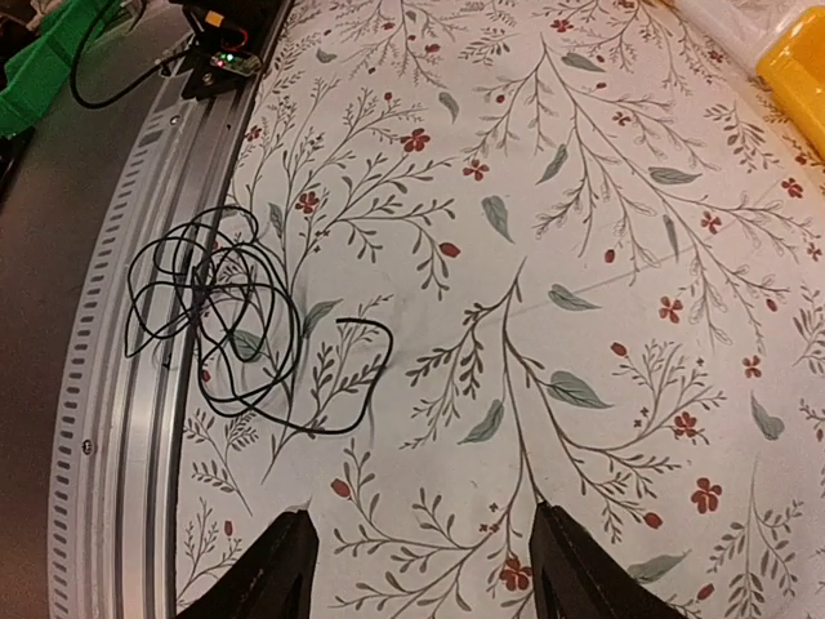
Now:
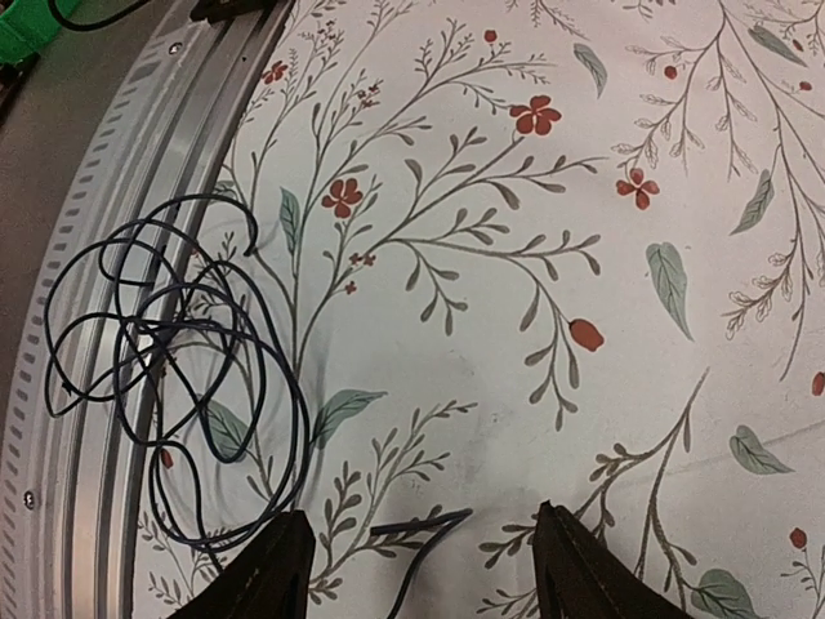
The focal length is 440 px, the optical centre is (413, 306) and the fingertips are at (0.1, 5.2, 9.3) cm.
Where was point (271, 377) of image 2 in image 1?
[275, 304]
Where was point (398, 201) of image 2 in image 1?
[340, 200]
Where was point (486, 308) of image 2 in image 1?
[393, 246]
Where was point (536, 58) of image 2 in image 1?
[416, 106]
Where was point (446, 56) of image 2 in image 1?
[362, 112]
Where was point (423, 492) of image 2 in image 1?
[369, 348]
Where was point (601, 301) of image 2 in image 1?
[457, 231]
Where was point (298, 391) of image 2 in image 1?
[293, 305]
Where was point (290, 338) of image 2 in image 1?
[284, 282]
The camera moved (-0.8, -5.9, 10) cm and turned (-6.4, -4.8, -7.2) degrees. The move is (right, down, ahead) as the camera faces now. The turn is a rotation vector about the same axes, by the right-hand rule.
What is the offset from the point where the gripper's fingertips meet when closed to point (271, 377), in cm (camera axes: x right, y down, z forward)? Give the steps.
Same point in image 1: (275, 304)
Lens distortion: small
With the camera's turn undone = (275, 304) rotated by (6.4, 4.8, 7.2) degrees = (318, 240)
Disparity in y = 240 − 377 = -137 px
Pixels from centre = 240 − 306 = -66 px
Depth = (focal length × move down − pixels from centre × move ahead) / disparity = (440 × (-5.9) − (-66) × 10) / (-137) = (-2596 − (-660)) / (-137) = -1936 / (-137) = 14.1 cm
Right of the camera ≈ -4.8 cm
Down from the camera ≈ 2.4 cm
Offset = (right, down, depth) − fingertips = (-4.8, 2.4, 14.1) − (0.1, 5.2, 9.3) = (-4.9, -2.8, 4.8) cm
Is that point where the fingertips would close? no
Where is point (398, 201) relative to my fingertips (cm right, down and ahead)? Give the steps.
Same point in image 1: (340, 200)
Lens distortion: small
With the camera's turn undone = (340, 200) rotated by (6.4, 4.8, 7.2) degrees = (393, 141)
Disparity in y = 141 − 201 = -60 px
Pixels from centre = 141 − 306 = -165 px
Depth = (focal length × move down − pixels from centre × move ahead) / disparity = (440 × (-5.9) − (-165) × 10) / (-60) = (-2596 − (-1650)) / (-60) = -946 / (-60) = 15.8 cm
Right of the camera = (x − centre x) × depth / focal length = (398 − 413) × 15.8 / 440 = -0.5 cm
Down from the camera = (y − centre y) × depth / focal length = (201 − 306) × 15.8 / 440 = -3.8 cm
Offset = (right, down, depth) − fingertips = (-0.5, -3.8, 15.8) − (0.1, 5.2, 9.3) = (-0.6, -9.0, 6.5) cm
Is that point where the fingertips would close? no
